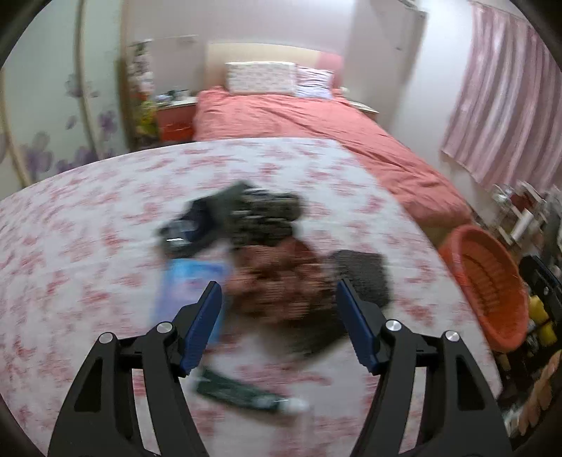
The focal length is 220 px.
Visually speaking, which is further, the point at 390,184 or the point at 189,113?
the point at 189,113

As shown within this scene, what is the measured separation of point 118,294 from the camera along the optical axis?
6.35 inches

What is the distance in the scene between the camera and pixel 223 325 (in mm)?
164

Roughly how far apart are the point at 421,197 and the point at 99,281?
41.93 inches

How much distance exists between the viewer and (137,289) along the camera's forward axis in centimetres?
17.0

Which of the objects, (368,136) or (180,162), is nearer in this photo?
(180,162)

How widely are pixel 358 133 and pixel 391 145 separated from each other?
248mm

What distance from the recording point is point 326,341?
6.28 inches

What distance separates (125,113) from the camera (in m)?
1.587

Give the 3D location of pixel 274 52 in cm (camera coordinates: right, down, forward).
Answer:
(-6.0, -178.7, 165.0)

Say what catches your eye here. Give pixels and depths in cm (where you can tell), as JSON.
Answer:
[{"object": "table", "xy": [88, 218]}, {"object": "bed", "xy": [316, 130], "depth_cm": 124.0}, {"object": "orange basket", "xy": [488, 285]}, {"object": "light blue packet", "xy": [190, 281], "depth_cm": 16.5}, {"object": "dark green tube", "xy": [246, 390], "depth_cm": 12.4}]

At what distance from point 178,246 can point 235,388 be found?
13.2 cm

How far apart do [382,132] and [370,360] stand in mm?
1795

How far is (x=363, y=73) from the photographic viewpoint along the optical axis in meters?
2.073

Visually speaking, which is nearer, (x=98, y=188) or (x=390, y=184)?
(x=98, y=188)

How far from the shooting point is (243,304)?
0.159 m

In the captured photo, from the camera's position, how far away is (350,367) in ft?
0.485

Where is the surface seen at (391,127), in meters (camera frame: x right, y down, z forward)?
(1.704, -1.556, 2.745)
